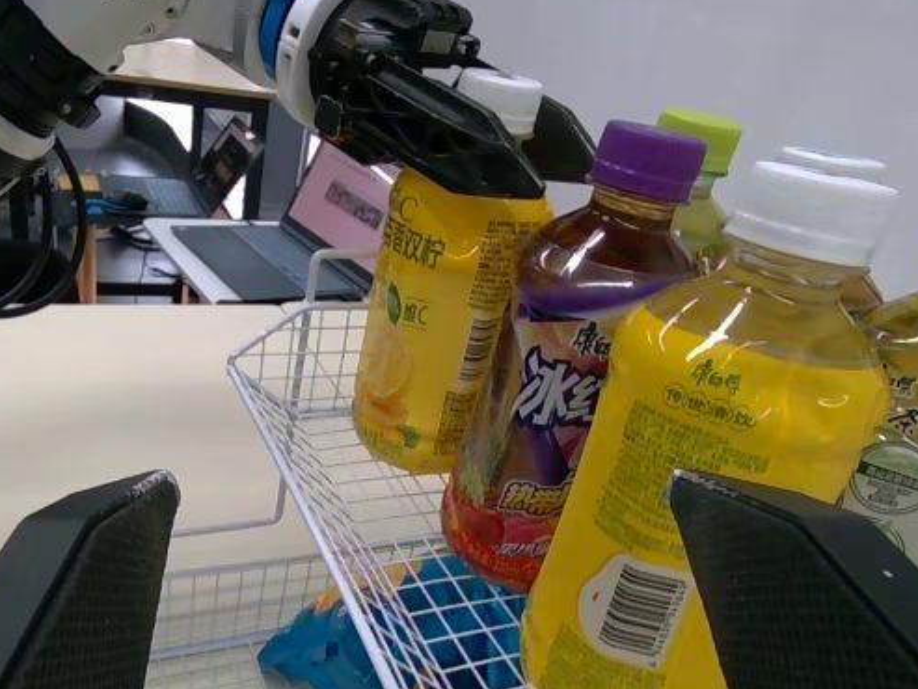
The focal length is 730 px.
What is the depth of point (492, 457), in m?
0.231
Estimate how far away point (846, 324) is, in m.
0.154
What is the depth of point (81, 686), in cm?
6.9
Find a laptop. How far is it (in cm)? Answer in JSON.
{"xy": [239, 246], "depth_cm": 127.8}
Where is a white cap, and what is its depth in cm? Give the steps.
Pixel: (805, 213)
Edge pixels: (800, 256), (821, 173)
Apparent span = sqrt((821 - 800)**2 + (256 - 173)**2) = 86 px
Physical span ~ 1.6 cm
Distance from the camera = focal length * physical span / apparent span = 730 * 1.6 / 86 = 13.6 cm
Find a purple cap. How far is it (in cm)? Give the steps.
Pixel: (643, 161)
Edge pixels: (599, 148), (696, 173)
Apparent span = sqrt((696 - 599)**2 + (173 - 148)**2) = 100 px
Physical span ~ 2.6 cm
Distance from the camera = focal length * physical span / apparent span = 730 * 2.6 / 100 = 19.0 cm
